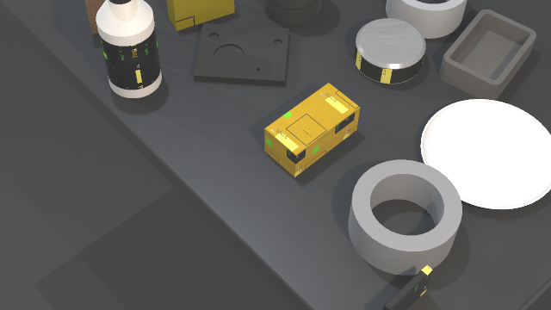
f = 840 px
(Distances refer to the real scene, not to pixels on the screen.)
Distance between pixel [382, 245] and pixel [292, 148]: 15.1 cm
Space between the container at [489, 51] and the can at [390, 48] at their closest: 2.3 cm
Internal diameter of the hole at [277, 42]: 1.2 cm
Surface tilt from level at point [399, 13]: 90 degrees
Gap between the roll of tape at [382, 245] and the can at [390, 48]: 14.7 cm
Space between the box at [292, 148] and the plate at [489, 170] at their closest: 7.4 cm
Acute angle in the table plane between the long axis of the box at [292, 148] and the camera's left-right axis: 43 degrees
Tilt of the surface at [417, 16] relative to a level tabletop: 90 degrees
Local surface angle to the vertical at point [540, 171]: 73 degrees
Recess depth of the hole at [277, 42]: 0.3 cm
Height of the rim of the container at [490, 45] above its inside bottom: 2.5 cm
